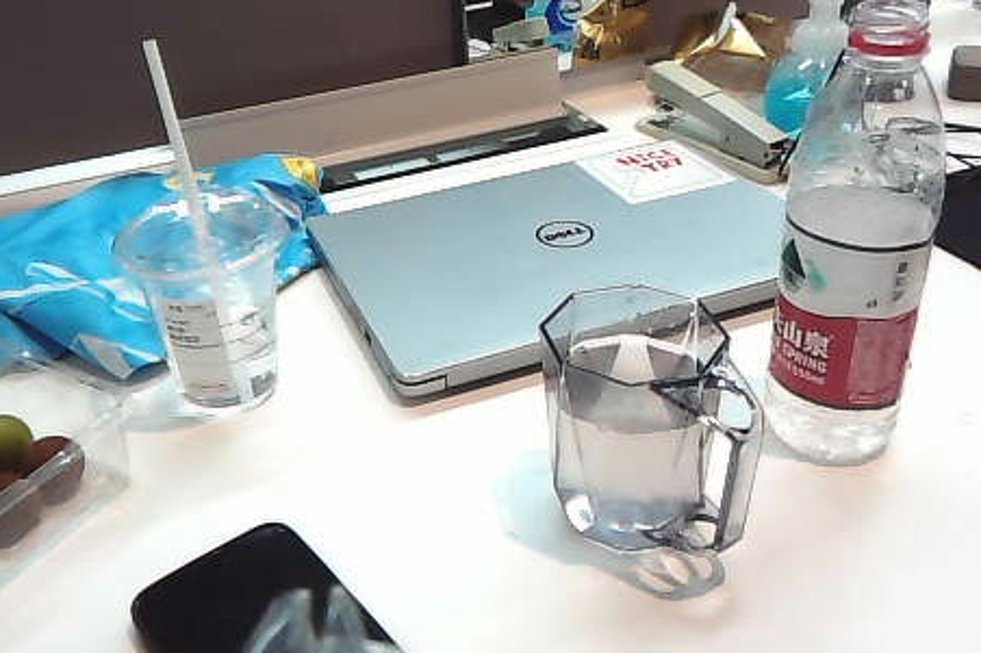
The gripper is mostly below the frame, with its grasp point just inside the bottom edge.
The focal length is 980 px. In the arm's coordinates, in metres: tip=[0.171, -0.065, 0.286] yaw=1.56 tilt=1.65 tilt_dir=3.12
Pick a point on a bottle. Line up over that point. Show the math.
Bottle: pixel (867, 159)
Where the gripper would land: below the image
Offset right in the image ≈ 0.195 m
Offset up in the image ≈ 0.336 m
Image right, in the arm's axes = (cos(yaw), sin(yaw)) = (cos(1.56), sin(1.56)) = (0.011, 1.000)
Image up, in the arm's axes = (-sin(yaw), cos(yaw)) = (-1.000, 0.011)
Move = offset right * image right + offset up * image up = 0.195 * (0.011, 1.000) + 0.336 * (-1.000, 0.011) = (-0.334, 0.199) m
New position = tip + move = (0.171, -0.065) + (-0.334, 0.199) = (-0.163, 0.134) m
Distance to move = sqrt((-0.334)^2 + 0.199^2) = 0.389 m
Lined up before moving (within 0.02 m)? 0.389 >= 0.02, so no
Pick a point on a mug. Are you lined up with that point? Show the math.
Mug: pixel (645, 387)
Where the gripper would land: below the image
Offset right in the image ≈ 0.088 m
Offset up in the image ≈ 0.273 m
Image right, in the arm's axes = (cos(yaw), sin(yaw)) = (cos(1.56), sin(1.56)) = (0.011, 1.000)
Image up, in the arm's axes = (-sin(yaw), cos(yaw)) = (-1.000, 0.011)
Move = offset right * image right + offset up * image up = 0.088 * (0.011, 1.000) + 0.273 * (-1.000, 0.011) = (-0.272, 0.091) m
New position = tip + move = (0.171, -0.065) + (-0.272, 0.091) = (-0.101, 0.026) m
Distance to move = sqrt((-0.272)^2 + 0.091^2) = 0.287 m
Lined up (within 0.02 m)? 0.287 >= 0.02, so no
